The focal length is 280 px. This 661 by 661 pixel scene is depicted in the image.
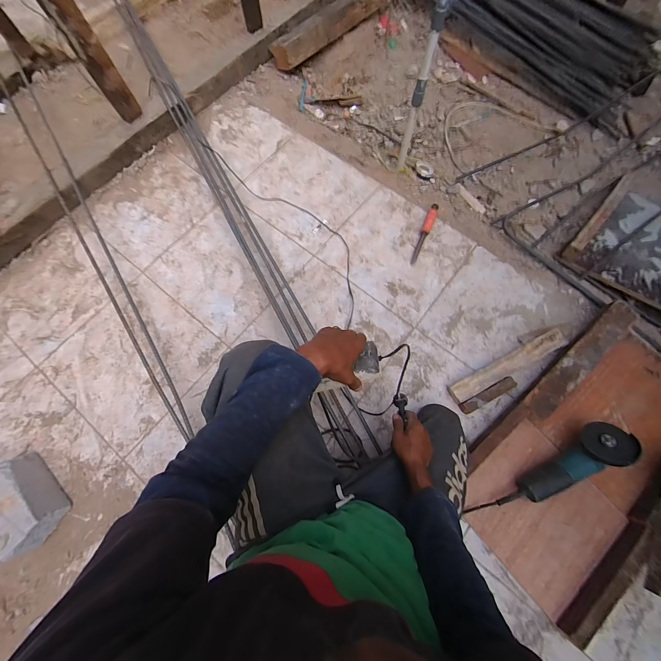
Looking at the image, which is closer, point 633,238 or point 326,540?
point 326,540

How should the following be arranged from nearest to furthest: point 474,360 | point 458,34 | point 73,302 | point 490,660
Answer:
1. point 490,660
2. point 474,360
3. point 73,302
4. point 458,34

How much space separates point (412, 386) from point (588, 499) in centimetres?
49.2

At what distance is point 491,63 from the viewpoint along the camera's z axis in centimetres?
131.6

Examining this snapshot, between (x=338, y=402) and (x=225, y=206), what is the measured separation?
2.359 feet

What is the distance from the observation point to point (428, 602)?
0.403 m

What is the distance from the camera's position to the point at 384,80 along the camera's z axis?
4.298ft

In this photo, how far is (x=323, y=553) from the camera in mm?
386

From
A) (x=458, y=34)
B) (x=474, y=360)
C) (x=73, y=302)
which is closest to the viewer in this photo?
(x=474, y=360)

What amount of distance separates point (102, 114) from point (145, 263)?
83.0 centimetres

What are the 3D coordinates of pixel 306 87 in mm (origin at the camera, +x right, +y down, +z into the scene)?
(-103, -1048, 1223)

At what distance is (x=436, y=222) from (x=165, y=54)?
1.420 metres

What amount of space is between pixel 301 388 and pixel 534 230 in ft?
3.614

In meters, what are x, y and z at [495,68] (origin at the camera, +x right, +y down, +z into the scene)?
(0.759, -1.206, 1.305)

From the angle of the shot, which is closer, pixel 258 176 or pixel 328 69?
pixel 258 176

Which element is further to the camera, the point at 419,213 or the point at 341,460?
the point at 419,213

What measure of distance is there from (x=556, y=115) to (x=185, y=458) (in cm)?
183.1

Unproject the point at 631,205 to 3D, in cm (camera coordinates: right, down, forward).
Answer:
(110.2, -45.7, 103.9)

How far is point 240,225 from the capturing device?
0.931 m

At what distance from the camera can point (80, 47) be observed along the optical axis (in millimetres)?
829

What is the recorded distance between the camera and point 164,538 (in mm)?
249

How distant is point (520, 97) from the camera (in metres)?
1.261

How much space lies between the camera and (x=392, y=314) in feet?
2.891
